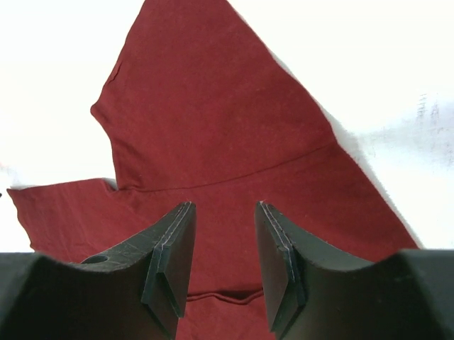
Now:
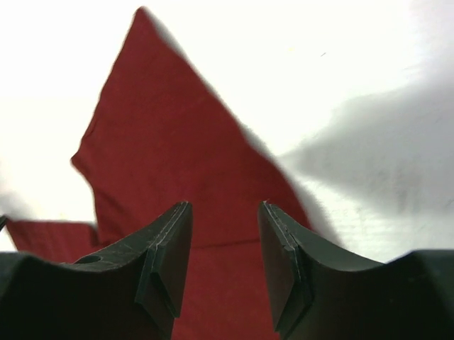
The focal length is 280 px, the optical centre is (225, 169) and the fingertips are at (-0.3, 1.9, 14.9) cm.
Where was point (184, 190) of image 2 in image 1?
[208, 124]
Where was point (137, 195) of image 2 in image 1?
[159, 136]
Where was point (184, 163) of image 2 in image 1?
[209, 96]
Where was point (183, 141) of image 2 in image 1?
[210, 73]
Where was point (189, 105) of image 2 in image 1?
[219, 34]
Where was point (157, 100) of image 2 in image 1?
[186, 34]
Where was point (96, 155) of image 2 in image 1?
[118, 101]
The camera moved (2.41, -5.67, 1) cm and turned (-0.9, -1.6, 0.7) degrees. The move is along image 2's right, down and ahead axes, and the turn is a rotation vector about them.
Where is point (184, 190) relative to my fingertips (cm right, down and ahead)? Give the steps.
In image 1: (208, 124)
Lens distortion: small
With the camera's turn undone = (208, 124) rotated by (0.9, 1.6, -0.7) degrees = (215, 120)
Shift in y = 120 − 190 = -70 px
Pixels from centre = 120 − 169 = -49 px
Depth = (focal length × move down − pixels from centre × move ahead) / shift = (280 × (-5.67) − (-49) × 1) / (-70) = (-1587.6 − (-49)) / (-70) = -1538.6 / (-70) = 22.0 cm
Right of the camera = (x − centre x) × depth / focal length = (184 − 225) × 22.0 / 280 = -3.2 cm
Down from the camera = (y − centre y) × depth / focal length = (190 − 169) × 22.0 / 280 = 1.6 cm
From the fingertips = (right, down, depth) − fingertips = (-3.2, 1.6, 22.0) − (-0.3, 1.9, 14.9) = (-2.9, -0.3, 7.1) cm
Would closing now pinch that exact spot? no
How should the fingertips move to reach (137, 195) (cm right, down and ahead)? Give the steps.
In image 1: (159, 136)
Lens distortion: small
With the camera's turn undone = (159, 136) rotated by (0.9, 1.6, -0.7) degrees = (167, 133)
Shift in y = 133 − 195 = -62 px
Pixels from centre = 133 − 169 = -36 px
Depth = (focal length × move down − pixels from centre × move ahead) / shift = (280 × (-5.67) − (-36) × 1) / (-62) = (-1587.6 − (-36)) / (-62) = -1551.6 / (-62) = 25.0 cm
Right of the camera = (x − centre x) × depth / focal length = (137 − 225) × 25.0 / 280 = -7.9 cm
Down from the camera = (y − centre y) × depth / focal length = (195 − 169) × 25.0 / 280 = 2.3 cm
From the fingertips = (right, down, depth) − fingertips = (-7.9, 2.3, 25.0) − (-0.3, 1.9, 14.9) = (-7.6, 0.4, 10.1) cm
Would closing now pinch that exact spot? no
